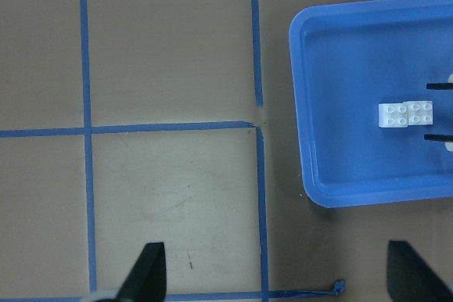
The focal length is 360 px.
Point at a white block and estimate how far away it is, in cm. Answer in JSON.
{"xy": [393, 114], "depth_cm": 48.6}
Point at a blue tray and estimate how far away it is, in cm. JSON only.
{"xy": [363, 55], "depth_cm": 50.7}
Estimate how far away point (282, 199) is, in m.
0.51
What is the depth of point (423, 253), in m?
0.51
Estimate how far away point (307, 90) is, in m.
0.51
